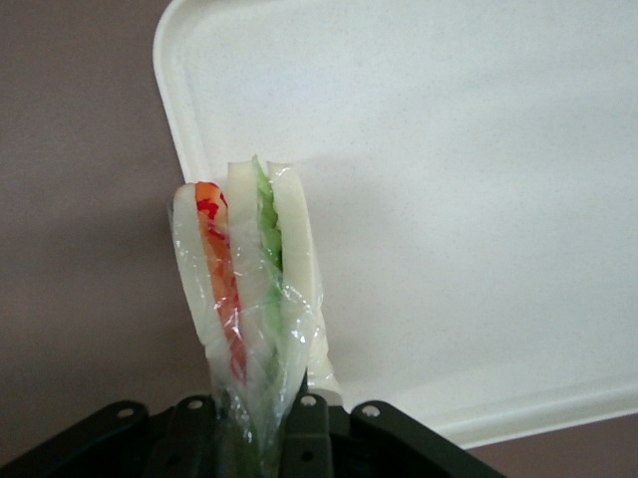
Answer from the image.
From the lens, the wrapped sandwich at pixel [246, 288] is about 126 mm away.
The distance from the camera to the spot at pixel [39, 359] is 217 mm.
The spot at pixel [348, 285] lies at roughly 215 mm from the camera.
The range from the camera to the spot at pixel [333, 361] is 226 mm.
